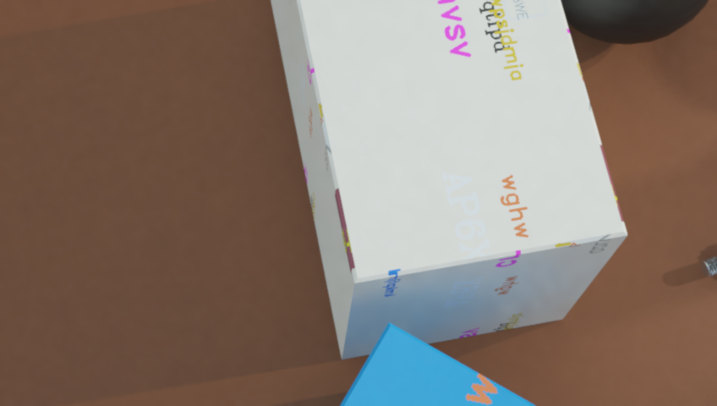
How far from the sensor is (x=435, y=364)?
0.28 metres

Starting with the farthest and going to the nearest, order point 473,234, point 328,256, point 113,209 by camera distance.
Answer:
1. point 113,209
2. point 328,256
3. point 473,234

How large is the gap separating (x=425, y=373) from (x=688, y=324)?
0.377 ft

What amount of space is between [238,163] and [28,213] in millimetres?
62

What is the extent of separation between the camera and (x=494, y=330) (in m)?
0.36

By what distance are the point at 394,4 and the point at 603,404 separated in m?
0.13

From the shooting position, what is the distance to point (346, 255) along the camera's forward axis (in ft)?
0.96

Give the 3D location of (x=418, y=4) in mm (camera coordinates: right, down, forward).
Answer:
(15, -49, 310)

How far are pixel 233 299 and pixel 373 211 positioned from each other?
84 millimetres

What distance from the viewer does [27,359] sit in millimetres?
350

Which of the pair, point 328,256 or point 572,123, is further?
point 328,256

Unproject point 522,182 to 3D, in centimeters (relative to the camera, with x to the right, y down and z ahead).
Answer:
(3.8, -0.5, 29.5)

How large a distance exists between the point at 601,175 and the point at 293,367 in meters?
0.11

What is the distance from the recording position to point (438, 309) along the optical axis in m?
0.32

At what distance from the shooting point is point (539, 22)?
31.0cm

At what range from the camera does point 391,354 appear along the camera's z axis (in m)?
0.28

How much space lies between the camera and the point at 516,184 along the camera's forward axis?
0.29 metres

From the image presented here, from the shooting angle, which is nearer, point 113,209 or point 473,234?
point 473,234

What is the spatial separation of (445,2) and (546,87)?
0.03m

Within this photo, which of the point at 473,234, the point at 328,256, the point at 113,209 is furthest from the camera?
the point at 113,209

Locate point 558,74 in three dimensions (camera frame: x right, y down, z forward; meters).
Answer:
(0.049, -0.031, 0.305)

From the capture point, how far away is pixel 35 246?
0.36m
